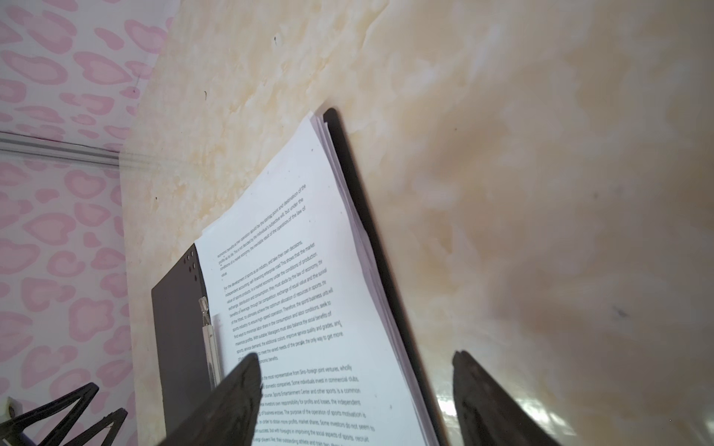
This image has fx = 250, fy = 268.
[INFO] sensor-to-pixel <588, 206> distance: 9.3 cm
[INFO] 3D distance between pixel <529, 40> and pixel <389, 378>: 16.6 cm
[INFO] pixel <359, 227> to pixel <370, 45> straight line: 10.5 cm
